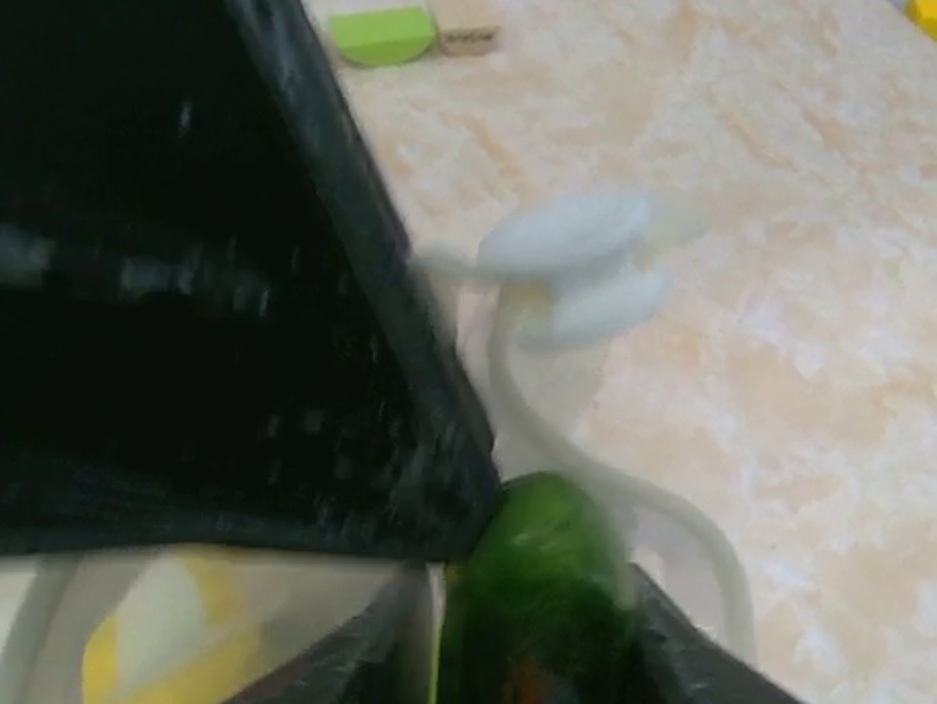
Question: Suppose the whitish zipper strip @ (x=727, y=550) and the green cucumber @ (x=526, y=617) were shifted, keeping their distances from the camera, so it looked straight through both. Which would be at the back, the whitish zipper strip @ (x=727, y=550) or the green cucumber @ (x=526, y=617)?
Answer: the whitish zipper strip

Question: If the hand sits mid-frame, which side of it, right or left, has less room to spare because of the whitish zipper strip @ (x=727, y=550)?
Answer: right

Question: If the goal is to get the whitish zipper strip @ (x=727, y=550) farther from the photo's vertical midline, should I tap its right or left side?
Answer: left

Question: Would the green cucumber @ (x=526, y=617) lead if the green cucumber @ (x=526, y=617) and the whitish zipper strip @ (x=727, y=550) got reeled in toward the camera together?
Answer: yes

